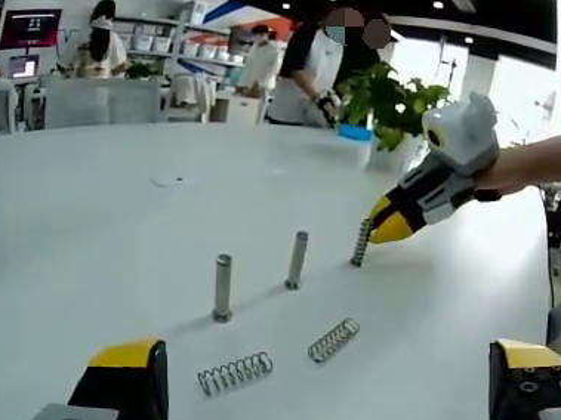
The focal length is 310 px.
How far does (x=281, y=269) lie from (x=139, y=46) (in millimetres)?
4586

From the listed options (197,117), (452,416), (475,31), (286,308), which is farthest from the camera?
(475,31)

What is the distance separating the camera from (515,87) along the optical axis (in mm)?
3254

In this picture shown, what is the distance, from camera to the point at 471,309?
0.297 m

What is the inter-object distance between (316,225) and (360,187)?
0.928ft

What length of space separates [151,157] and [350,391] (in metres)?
0.602

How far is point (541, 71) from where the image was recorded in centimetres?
289.1

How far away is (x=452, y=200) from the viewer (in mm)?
295

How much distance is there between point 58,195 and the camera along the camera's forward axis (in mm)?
384

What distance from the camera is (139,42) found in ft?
12.027

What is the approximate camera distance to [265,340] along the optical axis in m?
0.231

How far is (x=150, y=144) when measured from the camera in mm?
743

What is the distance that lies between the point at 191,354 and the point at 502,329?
31.5 centimetres

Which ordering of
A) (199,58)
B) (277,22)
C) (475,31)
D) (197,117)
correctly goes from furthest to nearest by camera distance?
1. (277,22)
2. (199,58)
3. (475,31)
4. (197,117)

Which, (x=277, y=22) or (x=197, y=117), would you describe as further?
(x=277, y=22)

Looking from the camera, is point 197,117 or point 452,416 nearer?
point 452,416

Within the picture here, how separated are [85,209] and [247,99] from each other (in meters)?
3.075

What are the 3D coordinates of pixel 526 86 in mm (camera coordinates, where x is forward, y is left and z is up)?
(3118, -3371, 1764)

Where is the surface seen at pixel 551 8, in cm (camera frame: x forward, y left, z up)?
(197.2, -300.7, 237.8)

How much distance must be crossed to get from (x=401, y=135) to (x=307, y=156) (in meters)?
0.279

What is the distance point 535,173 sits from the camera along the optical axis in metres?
0.272

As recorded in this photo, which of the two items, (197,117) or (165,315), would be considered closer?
(165,315)

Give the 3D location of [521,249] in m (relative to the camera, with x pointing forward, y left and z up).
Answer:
(0.498, -0.489, -0.082)
